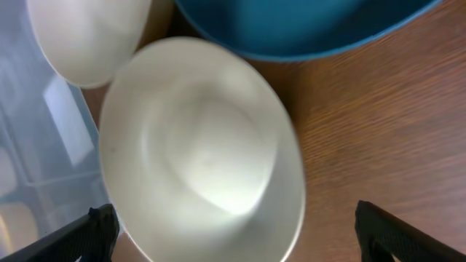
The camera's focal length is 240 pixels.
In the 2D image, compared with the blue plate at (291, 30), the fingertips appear lower.
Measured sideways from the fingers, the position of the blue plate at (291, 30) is 4.5 centimetres right.
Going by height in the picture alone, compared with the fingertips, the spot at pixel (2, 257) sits lower.
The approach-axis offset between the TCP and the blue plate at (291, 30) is 11.9 centimetres.
